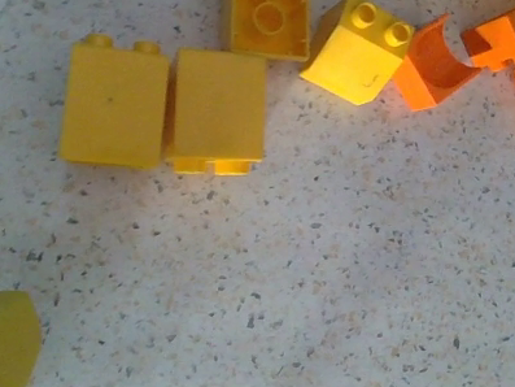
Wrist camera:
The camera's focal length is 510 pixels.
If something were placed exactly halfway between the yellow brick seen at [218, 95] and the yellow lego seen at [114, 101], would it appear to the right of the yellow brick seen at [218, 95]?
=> No.
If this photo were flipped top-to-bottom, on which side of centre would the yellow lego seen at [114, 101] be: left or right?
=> Left.
